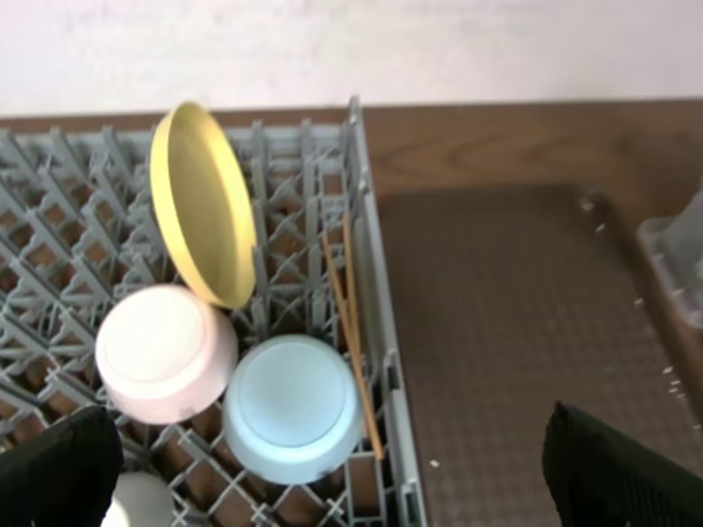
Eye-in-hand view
(1) The spot at pixel (372, 460) and the spot at pixel (460, 110): which one is nearer to the camera?
Solution: the spot at pixel (372, 460)
(2) how about the spot at pixel (66, 104), is it farther than 25 cm from the camera
Solution: yes
(3) Which one is closer to the lens, the spot at pixel (295, 395) or the spot at pixel (621, 21), in this image?
Solution: the spot at pixel (295, 395)
(4) Which is the more faraway one, the spot at pixel (489, 473) or the spot at pixel (366, 57)?
Solution: the spot at pixel (366, 57)
(5) How far apart are the spot at pixel (489, 473) and the spot at pixel (460, 110) in real space, point to point, in cm?
Solution: ~46.8 cm
(6) Distance between the spot at pixel (295, 395) and the spot at pixel (366, 57) please
[cm]
Solution: ~43.6 cm
